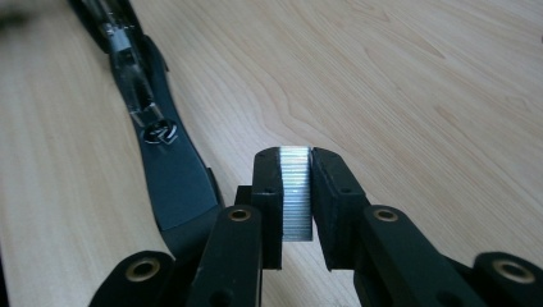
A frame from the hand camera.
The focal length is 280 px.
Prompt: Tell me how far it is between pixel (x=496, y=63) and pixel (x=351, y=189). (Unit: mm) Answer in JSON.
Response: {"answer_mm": 287}

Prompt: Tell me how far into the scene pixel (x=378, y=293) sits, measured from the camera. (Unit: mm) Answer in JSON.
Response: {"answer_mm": 63}

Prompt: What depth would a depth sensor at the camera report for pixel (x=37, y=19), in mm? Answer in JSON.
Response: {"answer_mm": 348}

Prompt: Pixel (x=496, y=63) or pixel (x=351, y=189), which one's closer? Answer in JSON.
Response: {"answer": "pixel (x=351, y=189)"}

